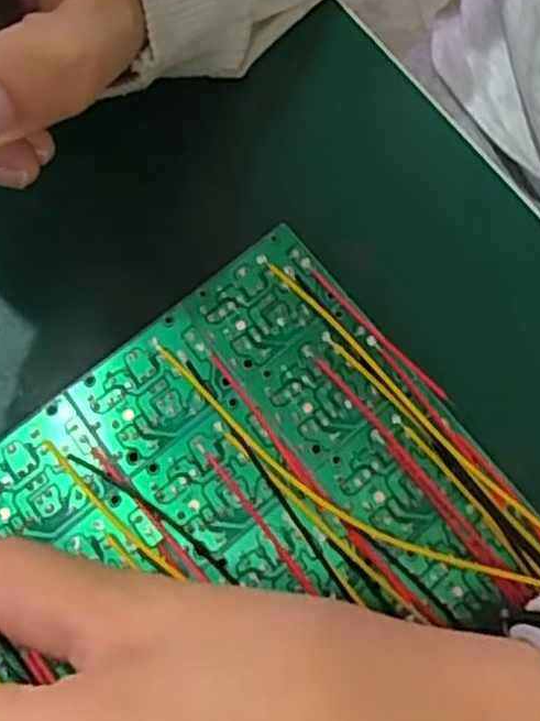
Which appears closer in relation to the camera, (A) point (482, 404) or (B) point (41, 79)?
(B) point (41, 79)

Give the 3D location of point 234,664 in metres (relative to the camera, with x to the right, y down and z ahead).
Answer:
(-0.006, 0.048, 0.148)

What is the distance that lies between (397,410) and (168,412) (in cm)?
5.6

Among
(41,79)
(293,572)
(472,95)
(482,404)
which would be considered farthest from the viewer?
(472,95)

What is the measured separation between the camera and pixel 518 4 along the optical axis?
324 mm

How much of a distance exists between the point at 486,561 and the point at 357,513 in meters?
0.031

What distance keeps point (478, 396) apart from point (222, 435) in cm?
7.0

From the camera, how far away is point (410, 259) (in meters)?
0.230

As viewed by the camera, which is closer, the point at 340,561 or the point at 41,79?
the point at 41,79

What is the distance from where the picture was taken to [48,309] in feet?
0.704

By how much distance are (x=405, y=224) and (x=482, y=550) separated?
0.285 feet

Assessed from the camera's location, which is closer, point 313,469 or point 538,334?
point 313,469

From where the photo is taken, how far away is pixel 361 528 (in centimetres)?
20.1

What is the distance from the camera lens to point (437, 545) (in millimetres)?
202

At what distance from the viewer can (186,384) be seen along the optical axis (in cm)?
20.2

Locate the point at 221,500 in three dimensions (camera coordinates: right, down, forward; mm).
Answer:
(-12, 31, 199)

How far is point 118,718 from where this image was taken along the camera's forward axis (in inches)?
5.28

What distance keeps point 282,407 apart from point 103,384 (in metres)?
0.044

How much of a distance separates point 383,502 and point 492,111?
200 millimetres

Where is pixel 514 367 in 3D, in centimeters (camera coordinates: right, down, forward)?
(6.6, 0.0, 22.6)

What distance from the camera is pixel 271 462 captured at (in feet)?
0.662

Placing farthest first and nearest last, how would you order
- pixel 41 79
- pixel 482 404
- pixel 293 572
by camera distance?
1. pixel 482 404
2. pixel 293 572
3. pixel 41 79

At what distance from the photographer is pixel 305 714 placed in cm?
14.7
